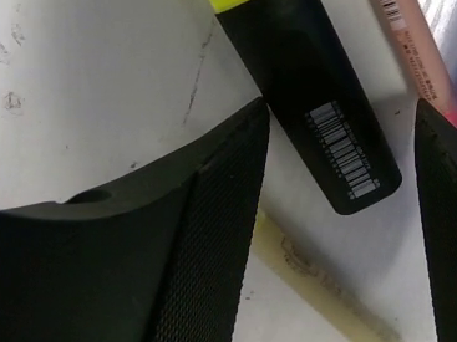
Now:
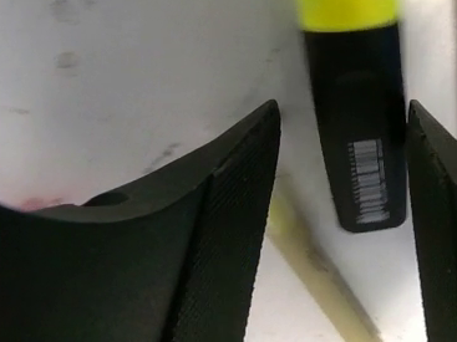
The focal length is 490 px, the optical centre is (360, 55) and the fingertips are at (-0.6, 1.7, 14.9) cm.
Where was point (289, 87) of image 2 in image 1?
[234, 80]
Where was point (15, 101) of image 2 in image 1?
out of view
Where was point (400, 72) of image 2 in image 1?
[326, 23]
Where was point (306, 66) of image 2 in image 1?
[234, 49]
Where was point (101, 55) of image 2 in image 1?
[43, 88]
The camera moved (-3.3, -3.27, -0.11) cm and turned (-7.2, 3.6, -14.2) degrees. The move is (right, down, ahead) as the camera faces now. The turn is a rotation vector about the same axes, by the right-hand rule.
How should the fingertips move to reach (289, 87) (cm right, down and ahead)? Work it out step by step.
In image 1: (234, 80)
Lens distortion: small
Corrected for the turn = (234, 80) rotated by (7.2, -3.6, 14.2) degrees = (205, -18)
Disparity in y = -18 − 87 = -105 px
Pixels from centre = -18 − 55 = -73 px
Depth = (focal length × move down − pixels from centre × move ahead) ÷ disparity = (490 × (-3.27) − (-73) × (-0.11)) ÷ (-105) = (-1602.3 − 8.03) ÷ (-105) = -1610.33 ÷ (-105) = 15.3 cm
Right of the camera = (x − centre x) × depth ÷ focal length = (289 − 360) × 15.3 ÷ 490 = -2.2 cm
Down from the camera = (y − centre y) × depth ÷ focal length = (87 − 55) × 15.3 ÷ 490 = 1.0 cm
Offset = (right, down, depth) − fingertips = (-2.2, 1.0, 15.3) − (-0.6, 1.7, 14.9) = (-1.6, -0.7, 0.4) cm
Would closing now pinch that exact spot? maybe
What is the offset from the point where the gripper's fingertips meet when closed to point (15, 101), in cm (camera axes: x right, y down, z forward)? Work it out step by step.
In image 1: out of view, so can't triangulate
Depth ≈ 14.1 cm
Right of the camera ≈ -10.1 cm
Down from the camera ≈ 1.3 cm
Offset = (right, down, depth) − fingertips = (-10.1, 1.3, 14.1) − (-0.6, 1.7, 14.9) = (-9.5, -0.4, -0.8) cm
Would closing now pinch that exact spot? no
